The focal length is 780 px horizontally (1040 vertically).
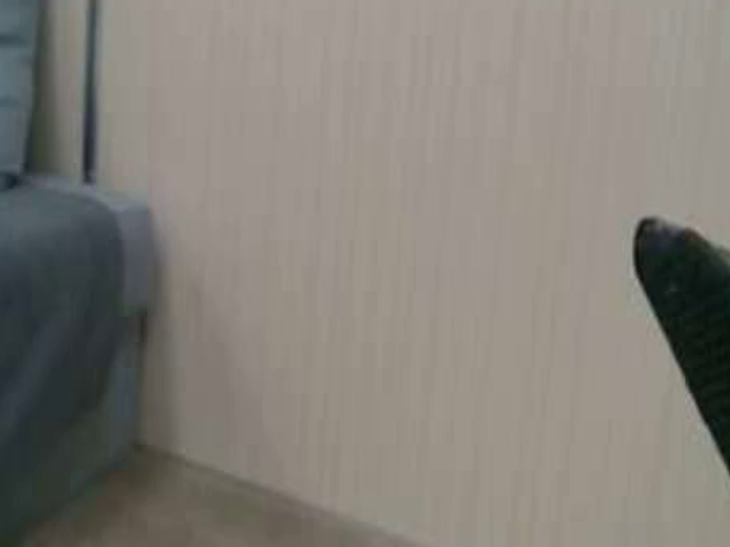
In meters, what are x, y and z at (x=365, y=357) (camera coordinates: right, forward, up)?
(-0.003, 1.038, -0.081)

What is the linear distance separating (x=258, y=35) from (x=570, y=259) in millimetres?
439

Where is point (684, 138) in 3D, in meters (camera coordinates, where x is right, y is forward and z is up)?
(0.330, 0.886, 0.109)

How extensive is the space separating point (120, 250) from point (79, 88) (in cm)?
24.9

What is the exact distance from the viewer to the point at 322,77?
0.999m

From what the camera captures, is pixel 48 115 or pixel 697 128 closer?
pixel 697 128

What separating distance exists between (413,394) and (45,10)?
687 mm

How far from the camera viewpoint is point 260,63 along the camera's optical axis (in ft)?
3.355

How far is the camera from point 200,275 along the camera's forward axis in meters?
1.097

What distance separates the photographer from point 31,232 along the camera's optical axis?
83.2 centimetres

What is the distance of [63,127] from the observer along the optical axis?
3.719 feet

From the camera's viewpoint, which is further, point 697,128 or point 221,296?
point 221,296

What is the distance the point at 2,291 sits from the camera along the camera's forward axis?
75.8 centimetres

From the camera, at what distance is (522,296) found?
0.965 metres

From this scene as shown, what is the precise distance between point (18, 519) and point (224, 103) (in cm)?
48.3

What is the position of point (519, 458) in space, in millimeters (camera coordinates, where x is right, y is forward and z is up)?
(180, 997, -166)

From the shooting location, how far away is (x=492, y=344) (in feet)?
3.233

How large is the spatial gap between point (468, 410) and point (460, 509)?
10.0 centimetres

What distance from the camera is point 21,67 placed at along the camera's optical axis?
103.0 centimetres

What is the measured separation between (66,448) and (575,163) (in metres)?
0.670
